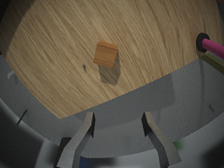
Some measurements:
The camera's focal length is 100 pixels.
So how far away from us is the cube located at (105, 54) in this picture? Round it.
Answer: approximately 27 centimetres
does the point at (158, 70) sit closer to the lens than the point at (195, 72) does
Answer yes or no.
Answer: yes
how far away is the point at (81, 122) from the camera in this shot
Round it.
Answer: approximately 201 centimetres
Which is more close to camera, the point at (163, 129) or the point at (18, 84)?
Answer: the point at (18, 84)
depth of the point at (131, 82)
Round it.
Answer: approximately 40 centimetres
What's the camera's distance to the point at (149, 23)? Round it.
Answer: approximately 26 centimetres
